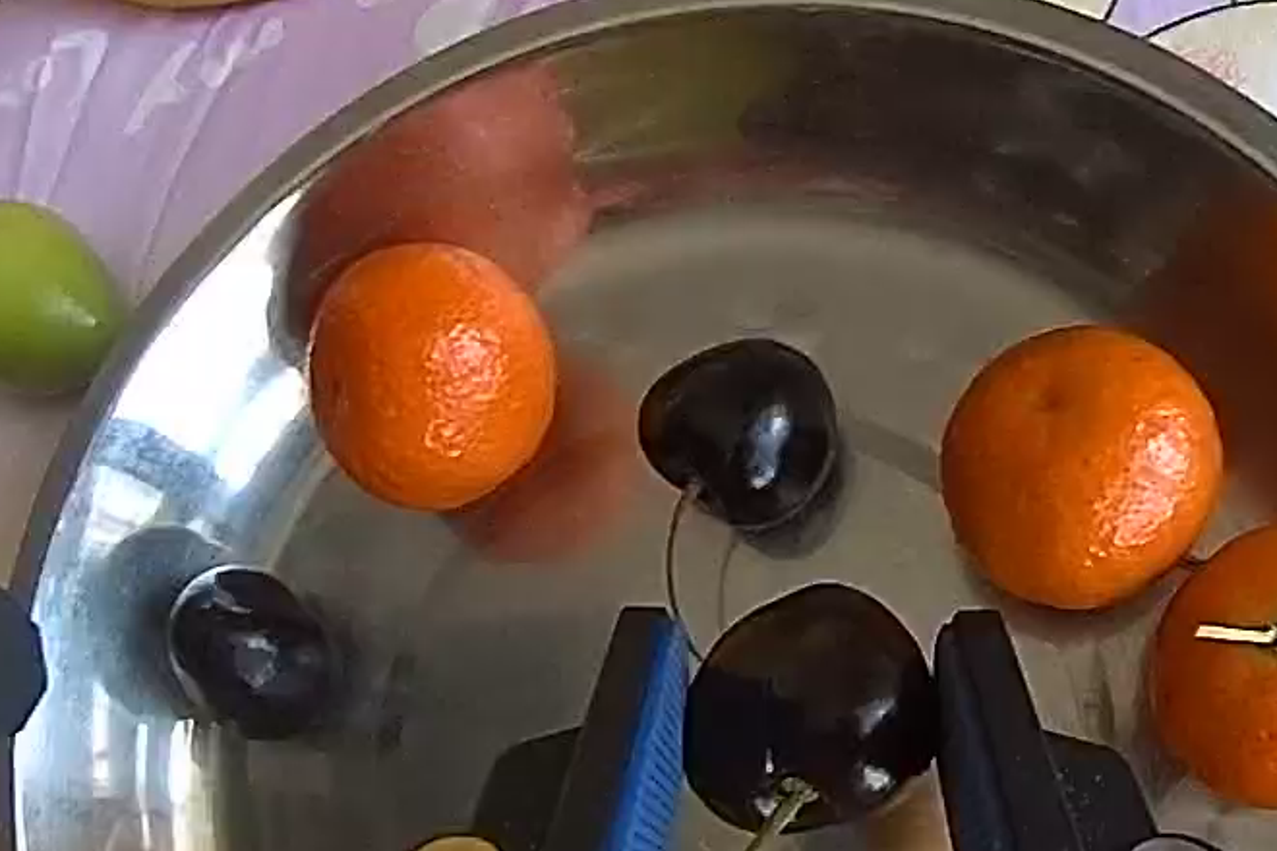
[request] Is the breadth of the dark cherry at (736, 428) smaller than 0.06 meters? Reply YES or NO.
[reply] YES
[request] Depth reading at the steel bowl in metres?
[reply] 0.190
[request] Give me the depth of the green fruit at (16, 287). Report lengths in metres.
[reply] 0.200
